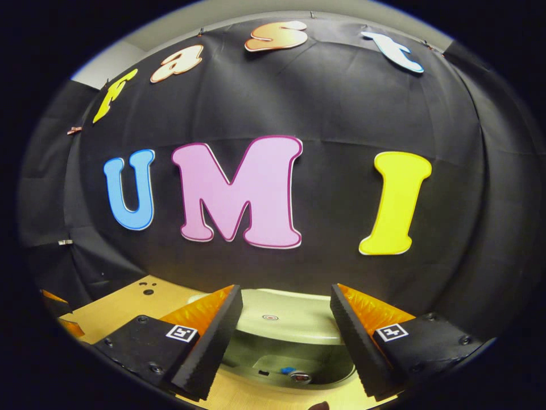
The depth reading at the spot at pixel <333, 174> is 39 centimetres.
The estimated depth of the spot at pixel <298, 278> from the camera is 49 centimetres.
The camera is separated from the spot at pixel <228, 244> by 49 centimetres.
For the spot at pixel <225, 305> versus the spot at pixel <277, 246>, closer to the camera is the spot at pixel <225, 305>.
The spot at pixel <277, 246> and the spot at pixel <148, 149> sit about 53 centimetres from each other.
